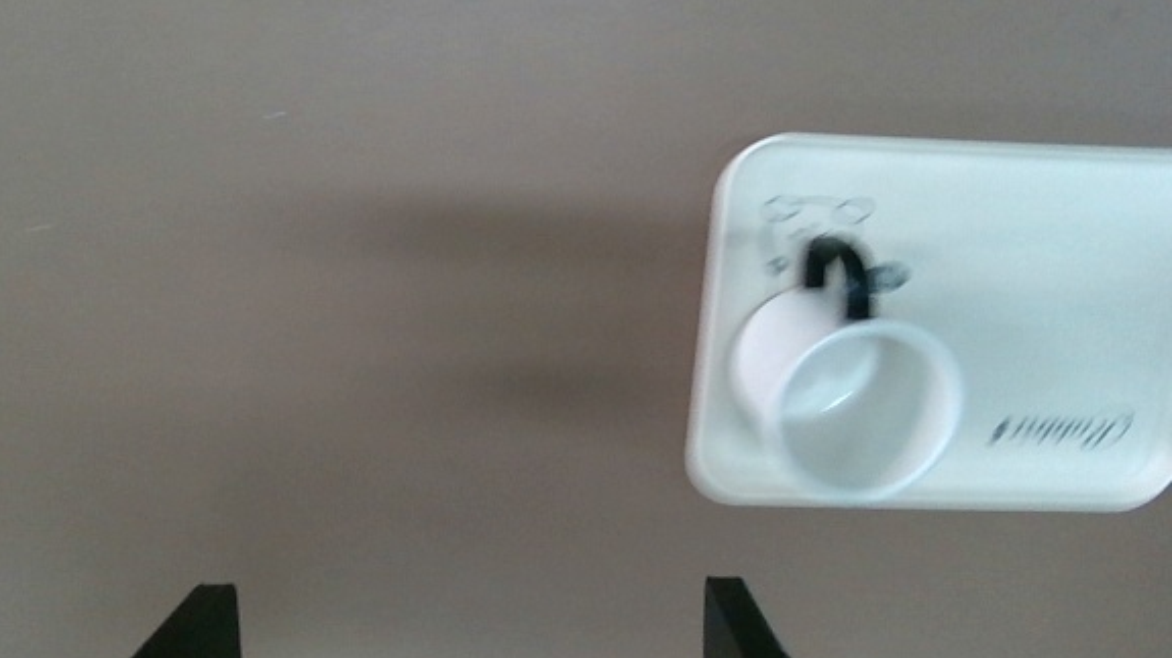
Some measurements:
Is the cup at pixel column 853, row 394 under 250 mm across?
Yes.
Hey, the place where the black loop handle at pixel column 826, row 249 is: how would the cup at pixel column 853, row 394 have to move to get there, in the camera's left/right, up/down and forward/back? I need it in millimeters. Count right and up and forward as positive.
(-26, +82, -27)
